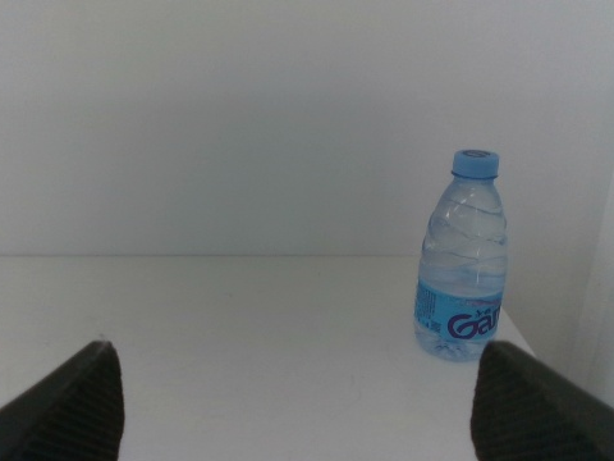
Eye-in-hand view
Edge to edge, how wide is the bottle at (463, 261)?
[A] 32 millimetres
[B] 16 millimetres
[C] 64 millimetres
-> C
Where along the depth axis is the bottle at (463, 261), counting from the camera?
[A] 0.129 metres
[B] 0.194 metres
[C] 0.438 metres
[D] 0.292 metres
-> C
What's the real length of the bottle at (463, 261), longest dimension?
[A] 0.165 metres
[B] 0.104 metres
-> A
